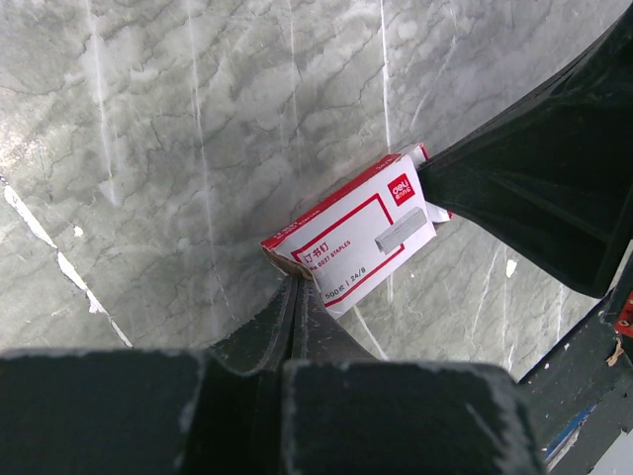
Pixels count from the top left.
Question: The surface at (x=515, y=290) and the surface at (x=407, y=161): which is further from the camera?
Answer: the surface at (x=515, y=290)

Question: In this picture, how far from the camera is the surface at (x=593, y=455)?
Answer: around 28.0 centimetres

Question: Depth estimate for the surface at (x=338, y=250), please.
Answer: around 14.6 centimetres

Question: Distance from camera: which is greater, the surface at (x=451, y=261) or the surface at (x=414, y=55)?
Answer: the surface at (x=451, y=261)

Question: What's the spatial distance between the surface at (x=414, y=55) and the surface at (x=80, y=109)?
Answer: around 12.7 centimetres

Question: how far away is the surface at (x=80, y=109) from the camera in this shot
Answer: around 11.3 centimetres

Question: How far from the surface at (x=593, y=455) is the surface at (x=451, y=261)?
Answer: around 22.0 centimetres

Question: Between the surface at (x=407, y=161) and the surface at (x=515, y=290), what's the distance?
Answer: around 11.5 centimetres

